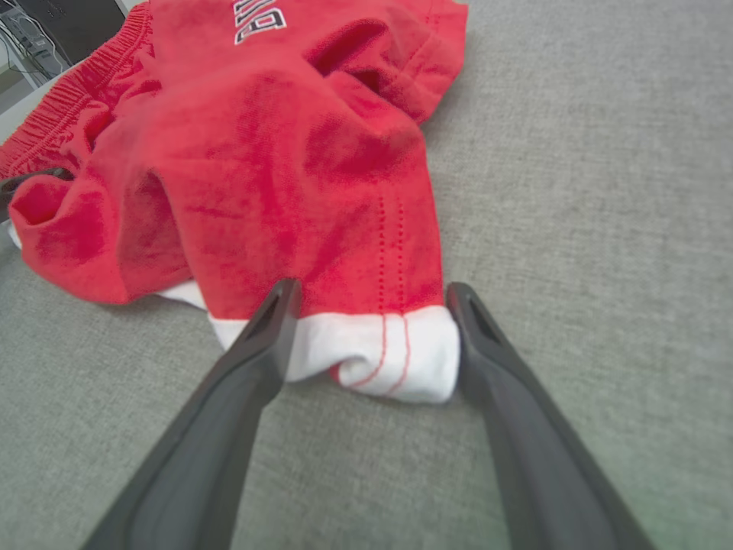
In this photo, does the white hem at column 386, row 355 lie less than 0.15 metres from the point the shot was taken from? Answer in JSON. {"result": true}
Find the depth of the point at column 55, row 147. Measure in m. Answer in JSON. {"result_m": 0.204}
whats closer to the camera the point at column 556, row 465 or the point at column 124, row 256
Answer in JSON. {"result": "point at column 556, row 465"}
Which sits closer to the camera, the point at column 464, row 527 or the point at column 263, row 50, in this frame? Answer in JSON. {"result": "point at column 464, row 527"}
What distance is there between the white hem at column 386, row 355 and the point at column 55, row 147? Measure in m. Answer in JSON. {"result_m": 0.228}
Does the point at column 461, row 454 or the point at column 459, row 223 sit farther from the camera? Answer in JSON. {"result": "point at column 459, row 223"}
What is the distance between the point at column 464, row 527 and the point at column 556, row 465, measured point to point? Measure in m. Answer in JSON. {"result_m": 0.029}
